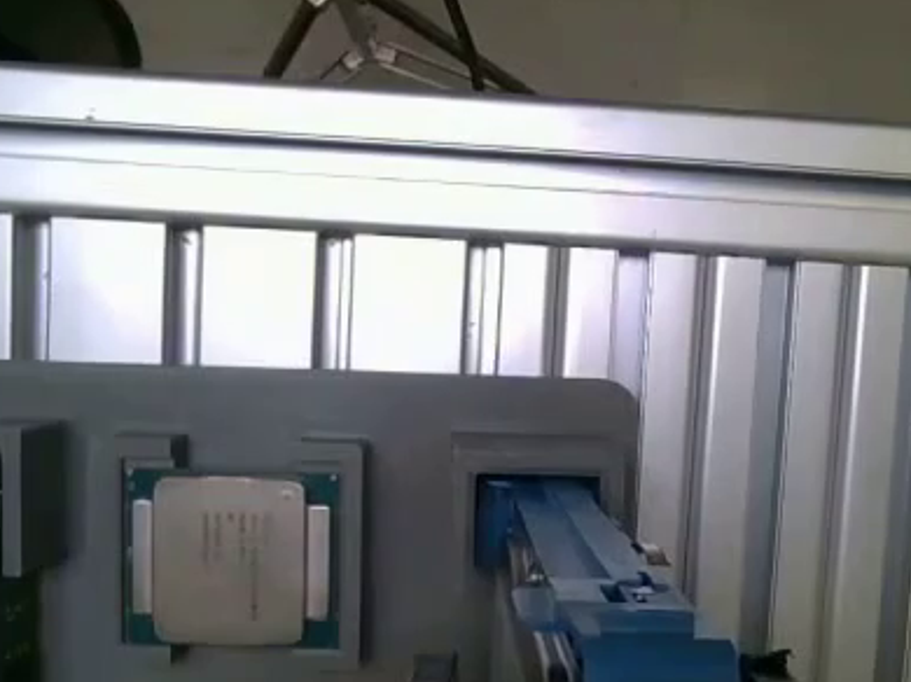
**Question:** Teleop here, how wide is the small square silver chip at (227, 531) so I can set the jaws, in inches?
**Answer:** 1.5 inches

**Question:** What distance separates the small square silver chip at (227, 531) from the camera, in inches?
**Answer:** 8.8 inches

